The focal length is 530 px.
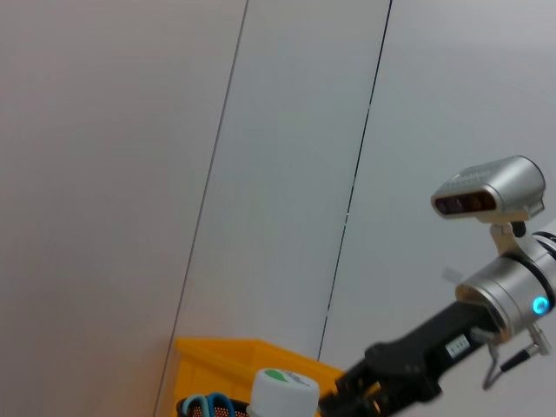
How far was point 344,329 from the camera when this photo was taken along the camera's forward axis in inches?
37.42

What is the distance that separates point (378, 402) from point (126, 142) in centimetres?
33.4

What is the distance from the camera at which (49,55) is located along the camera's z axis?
445 millimetres

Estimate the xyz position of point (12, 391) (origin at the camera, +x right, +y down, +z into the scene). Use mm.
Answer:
(-222, 155, 458)

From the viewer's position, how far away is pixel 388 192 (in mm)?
951

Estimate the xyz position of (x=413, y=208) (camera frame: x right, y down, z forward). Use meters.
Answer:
(0.246, -0.004, 0.926)

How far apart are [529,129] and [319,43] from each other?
1.196 ft

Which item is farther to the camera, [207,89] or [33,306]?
[207,89]

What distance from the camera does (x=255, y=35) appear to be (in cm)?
67.9

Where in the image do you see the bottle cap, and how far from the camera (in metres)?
(283,390), 0.239 metres

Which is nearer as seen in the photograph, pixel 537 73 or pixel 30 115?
pixel 30 115

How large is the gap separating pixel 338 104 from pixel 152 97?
0.426 m

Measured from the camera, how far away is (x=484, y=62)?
907 millimetres

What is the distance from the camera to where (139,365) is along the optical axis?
1.908 ft

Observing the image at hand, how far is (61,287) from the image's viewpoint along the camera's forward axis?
485 mm

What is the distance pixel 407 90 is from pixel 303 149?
0.273 meters

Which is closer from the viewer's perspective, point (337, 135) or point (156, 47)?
point (156, 47)

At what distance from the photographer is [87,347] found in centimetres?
51.9
